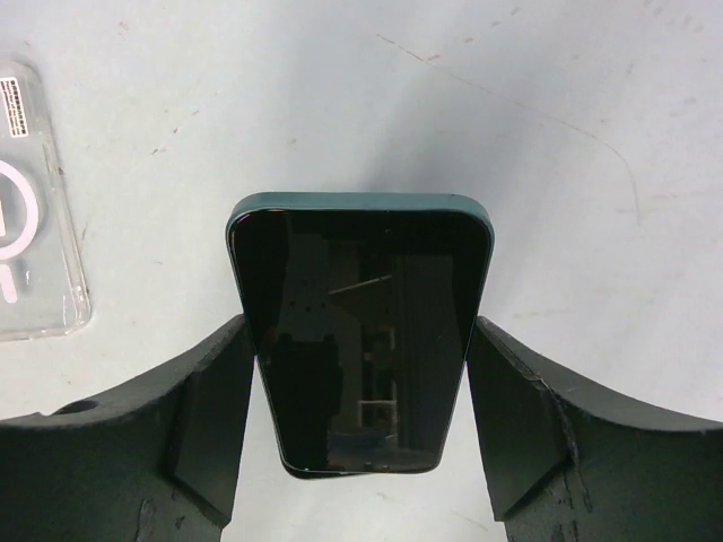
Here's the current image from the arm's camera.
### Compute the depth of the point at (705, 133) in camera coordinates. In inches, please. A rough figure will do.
9

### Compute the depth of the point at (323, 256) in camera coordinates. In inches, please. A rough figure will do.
5

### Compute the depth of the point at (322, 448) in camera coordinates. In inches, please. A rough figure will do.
7

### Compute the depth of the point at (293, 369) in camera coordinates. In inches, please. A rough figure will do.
6

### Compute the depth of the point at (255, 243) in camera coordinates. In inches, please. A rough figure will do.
5

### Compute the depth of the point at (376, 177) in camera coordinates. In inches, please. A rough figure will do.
9

